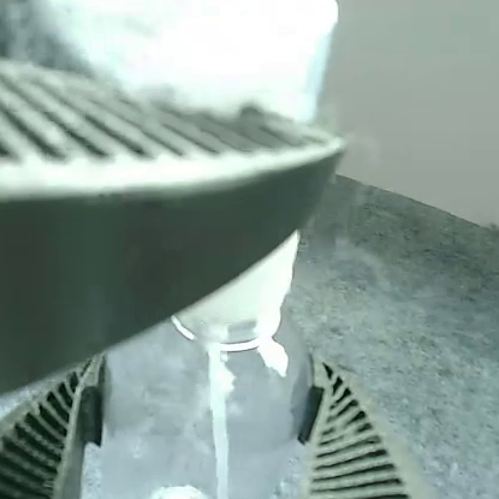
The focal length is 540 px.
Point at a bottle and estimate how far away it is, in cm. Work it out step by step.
Location: (206, 394)
Opposite edges: (105, 394), (307, 394)
Size in the image = 307 - 105 = 202 px
Real size: about 4.0 cm
Depth = focal length * real size / size in the image = 540 * 4.0 / 202 = 10.7 cm
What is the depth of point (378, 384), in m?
0.28
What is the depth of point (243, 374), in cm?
10.0
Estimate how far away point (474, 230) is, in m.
0.41
